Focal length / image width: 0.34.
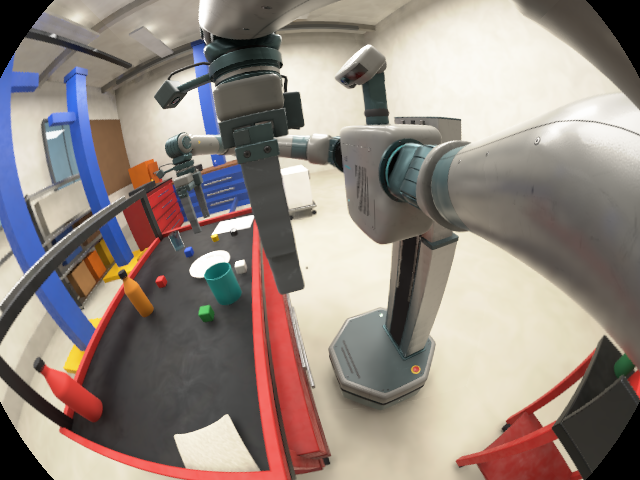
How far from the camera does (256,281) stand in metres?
0.619

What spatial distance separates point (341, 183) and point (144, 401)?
4.676m

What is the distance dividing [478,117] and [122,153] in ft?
26.689

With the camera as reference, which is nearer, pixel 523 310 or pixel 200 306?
pixel 200 306

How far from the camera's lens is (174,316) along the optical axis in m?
0.547

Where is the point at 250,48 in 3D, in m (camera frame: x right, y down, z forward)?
(-0.055, -0.152, 0.117)

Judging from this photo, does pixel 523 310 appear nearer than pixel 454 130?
No

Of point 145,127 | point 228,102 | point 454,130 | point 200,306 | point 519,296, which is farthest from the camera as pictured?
point 145,127

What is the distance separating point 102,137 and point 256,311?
20.649ft

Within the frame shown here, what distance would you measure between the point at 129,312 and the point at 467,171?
3.246 ft

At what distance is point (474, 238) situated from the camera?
212.2cm

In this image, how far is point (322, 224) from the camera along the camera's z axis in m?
2.934

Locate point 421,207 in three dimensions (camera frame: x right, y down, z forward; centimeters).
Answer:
(14.2, -4.5, 27.7)

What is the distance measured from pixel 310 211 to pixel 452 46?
3.962m

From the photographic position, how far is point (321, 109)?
5.120m

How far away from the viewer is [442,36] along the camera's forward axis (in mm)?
2160

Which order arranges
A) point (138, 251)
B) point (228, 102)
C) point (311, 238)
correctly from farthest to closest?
point (138, 251) > point (311, 238) > point (228, 102)

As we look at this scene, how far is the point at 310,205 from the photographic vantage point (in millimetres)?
3122

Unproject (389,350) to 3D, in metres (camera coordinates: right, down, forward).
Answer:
(0.358, 0.569, 0.974)

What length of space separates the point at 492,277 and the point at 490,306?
0.395 meters

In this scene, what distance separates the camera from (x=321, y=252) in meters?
2.339

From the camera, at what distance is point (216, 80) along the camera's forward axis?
13.6 cm

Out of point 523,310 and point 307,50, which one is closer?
point 523,310
